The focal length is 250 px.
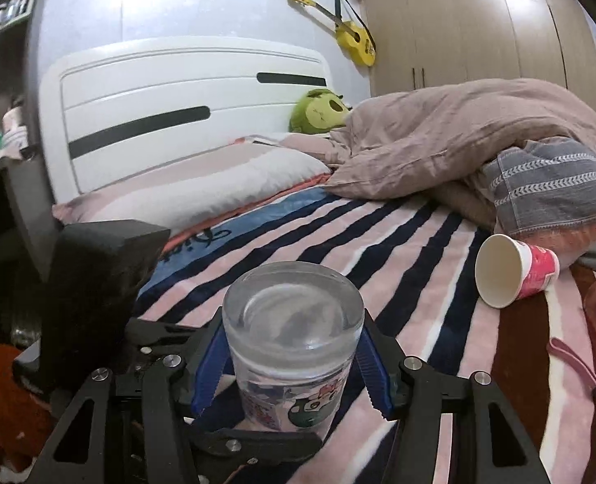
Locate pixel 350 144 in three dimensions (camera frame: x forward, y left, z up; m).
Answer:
(0.765, -0.169, 0.313)

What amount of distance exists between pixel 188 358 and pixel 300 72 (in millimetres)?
1394

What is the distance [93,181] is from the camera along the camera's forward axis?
56.4 cm

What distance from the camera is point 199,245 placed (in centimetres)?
40.5

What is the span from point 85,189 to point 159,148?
282 mm

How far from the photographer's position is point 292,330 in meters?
0.091

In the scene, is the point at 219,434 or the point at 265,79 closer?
the point at 219,434

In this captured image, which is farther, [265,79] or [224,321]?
[265,79]

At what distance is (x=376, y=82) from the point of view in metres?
1.783

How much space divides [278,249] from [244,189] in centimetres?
18.9

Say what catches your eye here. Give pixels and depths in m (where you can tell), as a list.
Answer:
- white headboard (191, 104): 0.754 m
- paper cup (512, 270)
- grey pillow (549, 186)

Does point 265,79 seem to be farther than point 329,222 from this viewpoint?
Yes

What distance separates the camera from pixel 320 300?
0.336ft

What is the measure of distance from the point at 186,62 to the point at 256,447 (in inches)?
40.96

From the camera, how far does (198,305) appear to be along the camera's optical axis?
11.00 inches

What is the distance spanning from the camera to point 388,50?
5.094ft

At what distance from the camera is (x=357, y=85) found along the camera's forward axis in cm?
170.4

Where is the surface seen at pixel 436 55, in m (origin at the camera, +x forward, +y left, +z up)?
(1.331, -1.074, 1.431)
